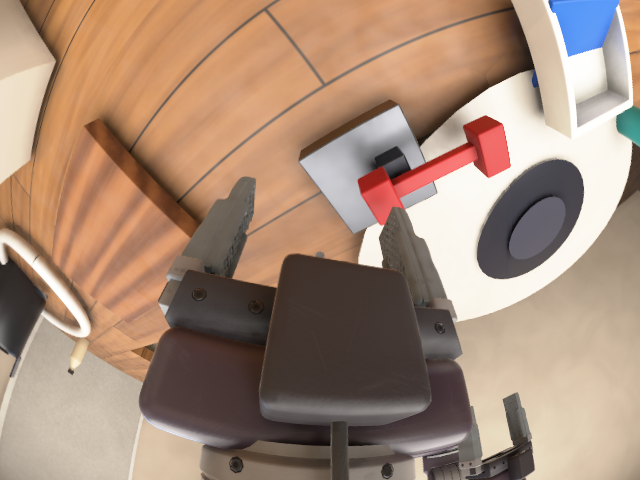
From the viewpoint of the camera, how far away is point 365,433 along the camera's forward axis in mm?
45

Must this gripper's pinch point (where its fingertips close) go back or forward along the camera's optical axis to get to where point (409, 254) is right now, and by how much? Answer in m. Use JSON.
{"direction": "back", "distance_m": 0.039}

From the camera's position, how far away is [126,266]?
0.952ft

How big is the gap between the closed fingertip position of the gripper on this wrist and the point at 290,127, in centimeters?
10.4

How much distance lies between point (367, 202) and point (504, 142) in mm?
117

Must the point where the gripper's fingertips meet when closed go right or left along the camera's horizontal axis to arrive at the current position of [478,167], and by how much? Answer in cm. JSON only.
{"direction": "right", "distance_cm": 12.7}

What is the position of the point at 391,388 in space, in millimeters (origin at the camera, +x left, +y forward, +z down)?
(-12, 36, 26)

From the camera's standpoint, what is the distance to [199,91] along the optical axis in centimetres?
18.2

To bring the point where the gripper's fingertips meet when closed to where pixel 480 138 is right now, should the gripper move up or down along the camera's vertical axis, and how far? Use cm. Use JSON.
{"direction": "up", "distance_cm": 5.1}

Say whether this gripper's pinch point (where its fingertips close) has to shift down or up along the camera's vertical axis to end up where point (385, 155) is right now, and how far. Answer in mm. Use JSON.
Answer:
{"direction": "up", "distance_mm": 50}

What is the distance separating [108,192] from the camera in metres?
0.207

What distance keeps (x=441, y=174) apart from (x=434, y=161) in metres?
0.011

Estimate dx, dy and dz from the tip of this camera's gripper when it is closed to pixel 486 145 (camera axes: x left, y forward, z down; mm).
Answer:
(-117, -20, -47)

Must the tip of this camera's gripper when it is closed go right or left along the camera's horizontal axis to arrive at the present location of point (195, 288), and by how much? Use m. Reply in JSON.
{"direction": "left", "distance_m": 0.039}

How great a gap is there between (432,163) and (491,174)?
0.050 meters

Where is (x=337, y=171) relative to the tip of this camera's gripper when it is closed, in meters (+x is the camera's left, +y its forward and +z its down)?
(-0.014, 0.054, -0.041)

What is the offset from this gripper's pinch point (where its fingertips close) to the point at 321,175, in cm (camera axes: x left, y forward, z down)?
(0.0, 5.7, -3.8)

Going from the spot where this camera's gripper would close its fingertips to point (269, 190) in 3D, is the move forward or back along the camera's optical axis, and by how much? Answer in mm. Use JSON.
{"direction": "forward", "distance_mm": 99}

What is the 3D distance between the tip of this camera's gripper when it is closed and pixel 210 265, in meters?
0.087

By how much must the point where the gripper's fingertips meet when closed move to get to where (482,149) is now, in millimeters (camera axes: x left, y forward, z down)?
(-115, -17, -45)
